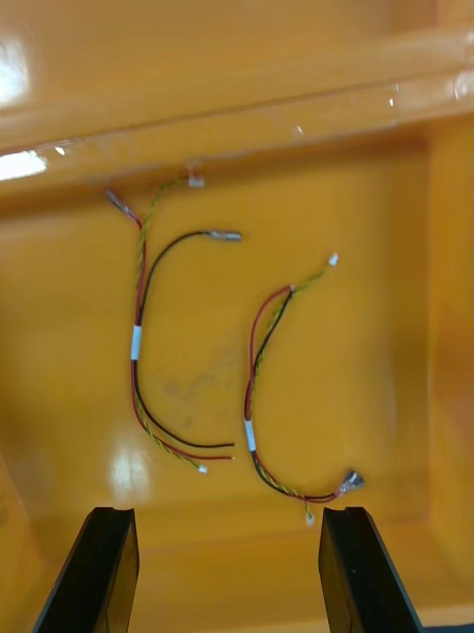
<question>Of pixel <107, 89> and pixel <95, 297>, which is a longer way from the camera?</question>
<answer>Pixel <95, 297></answer>
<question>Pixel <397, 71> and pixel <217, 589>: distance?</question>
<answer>Approximately 32.1 cm</answer>
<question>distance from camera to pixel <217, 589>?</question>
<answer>Approximately 28.6 cm</answer>
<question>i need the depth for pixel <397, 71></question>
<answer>Approximately 15.8 cm</answer>
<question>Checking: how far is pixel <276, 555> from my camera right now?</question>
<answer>Approximately 30.5 cm</answer>
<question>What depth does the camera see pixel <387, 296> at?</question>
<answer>Approximately 25.4 cm</answer>
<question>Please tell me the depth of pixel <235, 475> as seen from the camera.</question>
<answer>Approximately 29.7 cm</answer>
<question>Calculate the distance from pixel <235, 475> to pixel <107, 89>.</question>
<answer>Approximately 25.5 cm</answer>
